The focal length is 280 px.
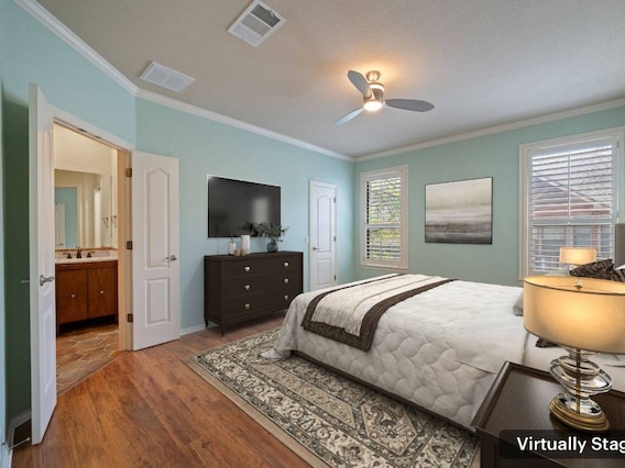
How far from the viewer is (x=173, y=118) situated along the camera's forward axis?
3.38 m

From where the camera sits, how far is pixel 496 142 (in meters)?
4.01

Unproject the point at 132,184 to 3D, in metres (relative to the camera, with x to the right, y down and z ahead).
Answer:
(-1.85, -0.52, 2.97)

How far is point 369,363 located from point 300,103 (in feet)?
9.41

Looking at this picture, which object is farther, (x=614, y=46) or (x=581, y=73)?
(x=581, y=73)

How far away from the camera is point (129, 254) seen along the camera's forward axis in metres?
3.01

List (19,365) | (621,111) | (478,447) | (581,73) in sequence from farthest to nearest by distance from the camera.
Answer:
(621,111) > (581,73) > (19,365) > (478,447)

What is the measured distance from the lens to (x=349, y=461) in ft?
4.92

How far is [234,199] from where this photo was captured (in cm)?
394

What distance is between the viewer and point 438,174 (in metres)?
4.63

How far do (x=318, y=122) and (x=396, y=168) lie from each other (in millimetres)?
1937

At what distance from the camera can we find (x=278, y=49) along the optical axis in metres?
2.34

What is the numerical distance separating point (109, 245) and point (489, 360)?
5028 millimetres

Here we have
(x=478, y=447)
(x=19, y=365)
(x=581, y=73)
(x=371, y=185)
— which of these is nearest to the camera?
(x=478, y=447)

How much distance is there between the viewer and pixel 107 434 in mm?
1778

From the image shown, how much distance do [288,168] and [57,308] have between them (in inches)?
139

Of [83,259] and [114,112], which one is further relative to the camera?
[83,259]

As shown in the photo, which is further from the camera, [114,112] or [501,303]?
[114,112]

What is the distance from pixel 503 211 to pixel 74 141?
242 inches

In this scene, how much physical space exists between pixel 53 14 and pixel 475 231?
5040mm

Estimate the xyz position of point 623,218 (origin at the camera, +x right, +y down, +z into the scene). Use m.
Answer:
(3.54, -0.18, 3.11)

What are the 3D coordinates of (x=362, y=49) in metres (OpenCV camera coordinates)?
(0.41, -1.51, 2.31)

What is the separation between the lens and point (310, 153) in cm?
500
